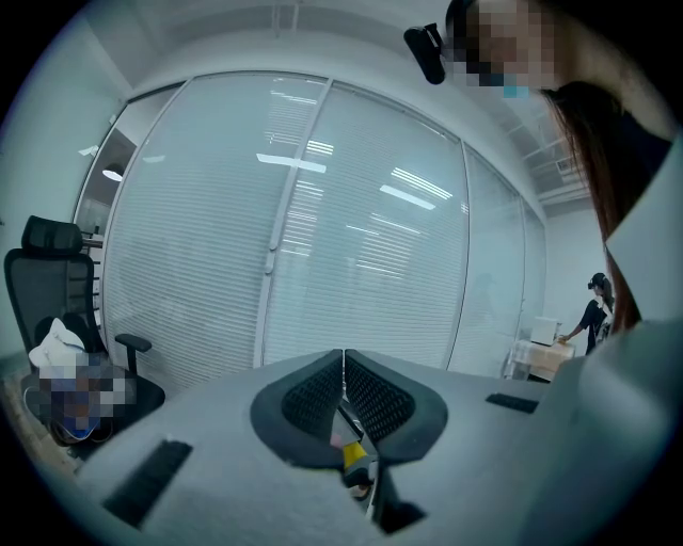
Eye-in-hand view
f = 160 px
In camera coordinates, pixel x=375, y=144 has a depth of 739 mm.
The distance between the lens and pixel x=473, y=191 is 899 mm.
In the real scene, the blinds at x=320, y=213 and pixel x=461, y=146 are separated by 1283 mm, point to point.
The z-distance from the camera to the blinds at x=320, y=213 is 675 mm.
Between pixel x=410, y=127 and pixel x=236, y=326, the one that comes first in depth is pixel x=236, y=326.
